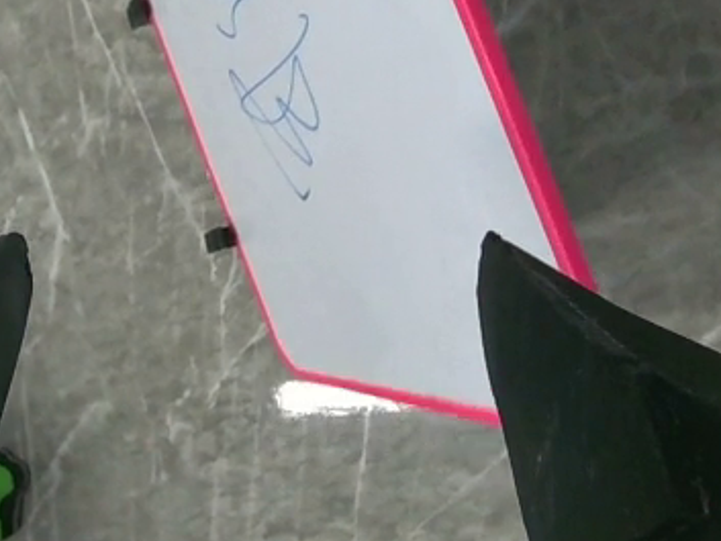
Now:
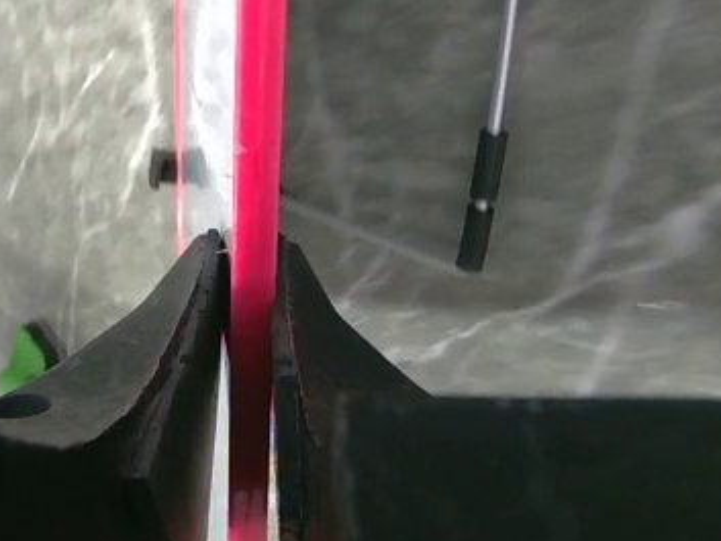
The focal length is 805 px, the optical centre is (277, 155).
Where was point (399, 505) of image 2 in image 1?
on the gripper
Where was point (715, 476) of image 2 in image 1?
on the gripper
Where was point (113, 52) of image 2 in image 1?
[21, 196]
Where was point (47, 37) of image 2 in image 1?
out of view
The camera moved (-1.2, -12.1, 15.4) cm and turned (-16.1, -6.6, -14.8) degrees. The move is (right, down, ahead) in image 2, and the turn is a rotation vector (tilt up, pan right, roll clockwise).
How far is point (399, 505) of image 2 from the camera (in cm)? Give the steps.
In image 1: it moves with the camera, so can't triangulate
Depth: about 3.1 cm
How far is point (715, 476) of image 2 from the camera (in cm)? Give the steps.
In image 1: it moves with the camera, so can't triangulate
Depth: about 3.2 cm
